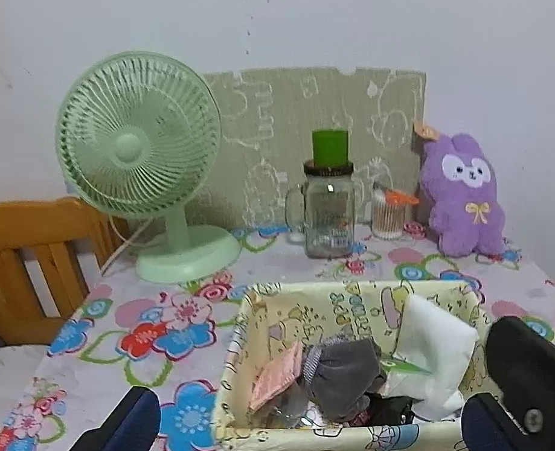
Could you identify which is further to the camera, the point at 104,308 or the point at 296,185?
the point at 296,185

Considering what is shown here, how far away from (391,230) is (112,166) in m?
0.441

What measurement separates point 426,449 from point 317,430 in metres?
0.066

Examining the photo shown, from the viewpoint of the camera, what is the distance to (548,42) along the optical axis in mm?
522

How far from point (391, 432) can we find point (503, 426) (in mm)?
109

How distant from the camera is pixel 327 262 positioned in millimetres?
547

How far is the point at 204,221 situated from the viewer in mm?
692

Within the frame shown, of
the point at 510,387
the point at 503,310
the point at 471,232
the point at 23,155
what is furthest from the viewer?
the point at 23,155

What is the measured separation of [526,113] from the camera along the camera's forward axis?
0.584 meters

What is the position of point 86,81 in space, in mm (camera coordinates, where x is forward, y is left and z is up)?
(380, 228, 180)

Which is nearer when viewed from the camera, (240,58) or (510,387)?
(510,387)

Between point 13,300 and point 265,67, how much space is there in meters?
0.770

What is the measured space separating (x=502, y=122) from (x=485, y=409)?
0.681m

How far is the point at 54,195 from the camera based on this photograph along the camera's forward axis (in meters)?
0.664

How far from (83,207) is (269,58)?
0.424 metres

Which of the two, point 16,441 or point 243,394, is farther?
point 16,441

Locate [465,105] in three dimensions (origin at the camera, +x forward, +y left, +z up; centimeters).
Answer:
(59.1, -33.1, 23.1)

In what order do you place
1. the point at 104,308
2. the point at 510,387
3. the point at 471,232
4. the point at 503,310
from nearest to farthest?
the point at 510,387 < the point at 503,310 < the point at 104,308 < the point at 471,232

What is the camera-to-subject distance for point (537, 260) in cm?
69.9

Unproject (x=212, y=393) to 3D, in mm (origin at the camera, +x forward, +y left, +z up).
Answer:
(322, 64, -157)

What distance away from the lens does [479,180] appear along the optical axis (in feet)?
1.759

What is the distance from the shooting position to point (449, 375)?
9.55 inches

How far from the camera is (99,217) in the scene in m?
0.636
